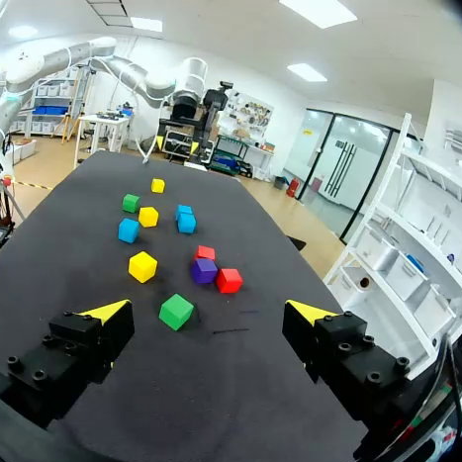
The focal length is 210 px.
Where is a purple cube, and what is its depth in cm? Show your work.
Position in the image: (204, 270)
Edges: (192, 271), (217, 271)
Apparent span = 217 − 192 = 25 px
Real span ≈ 4.0 cm
Depth = focal length × real span ÷ apparent span = 210 × 4.0 ÷ 25 = 33.6 cm
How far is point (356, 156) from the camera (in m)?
3.050
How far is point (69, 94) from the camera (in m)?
2.893
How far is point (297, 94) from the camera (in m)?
4.161
